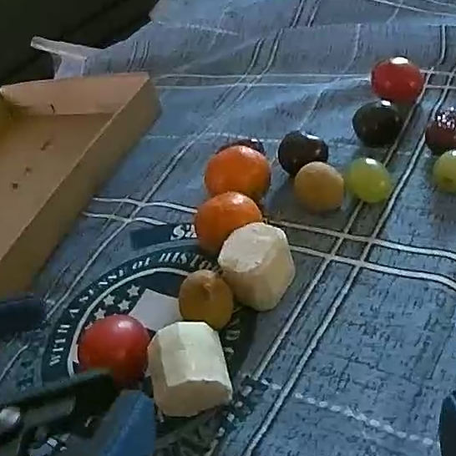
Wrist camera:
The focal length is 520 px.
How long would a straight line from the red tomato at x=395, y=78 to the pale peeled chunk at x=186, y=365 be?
Close to 21.9 cm.
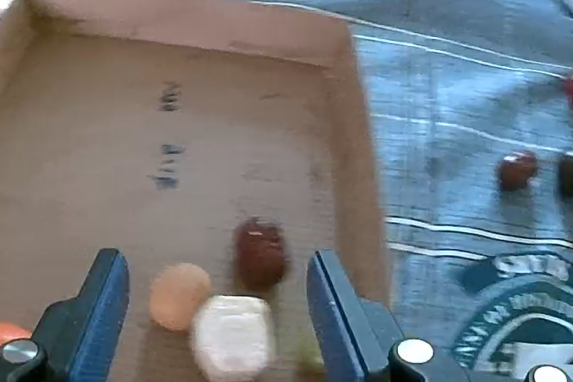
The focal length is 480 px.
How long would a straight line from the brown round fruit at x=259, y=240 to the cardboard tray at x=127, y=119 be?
Close to 10.1 cm.
